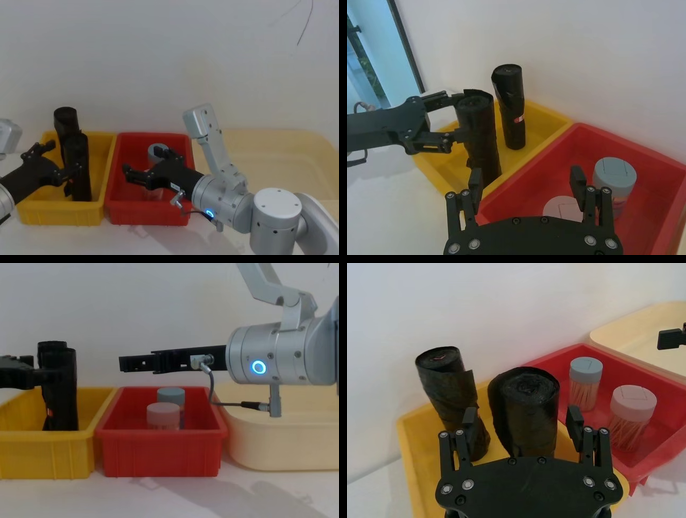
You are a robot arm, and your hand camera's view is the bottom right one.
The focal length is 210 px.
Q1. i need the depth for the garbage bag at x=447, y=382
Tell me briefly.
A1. About 20.6 centimeters.

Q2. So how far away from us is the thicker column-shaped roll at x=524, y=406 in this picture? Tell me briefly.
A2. About 14.5 centimeters.

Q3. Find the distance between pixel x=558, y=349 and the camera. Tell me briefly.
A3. Close to 42.1 centimeters.

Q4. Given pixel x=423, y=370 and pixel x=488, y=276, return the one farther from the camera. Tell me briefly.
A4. Pixel x=488, y=276 is deeper.

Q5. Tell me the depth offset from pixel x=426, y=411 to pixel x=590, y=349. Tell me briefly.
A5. Just about 10.2 centimeters.

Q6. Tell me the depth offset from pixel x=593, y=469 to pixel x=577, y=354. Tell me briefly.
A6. Pixel x=577, y=354 sits 31.0 centimeters further back.

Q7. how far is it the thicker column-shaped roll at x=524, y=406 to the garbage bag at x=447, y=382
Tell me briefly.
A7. Approximately 9.8 centimeters.

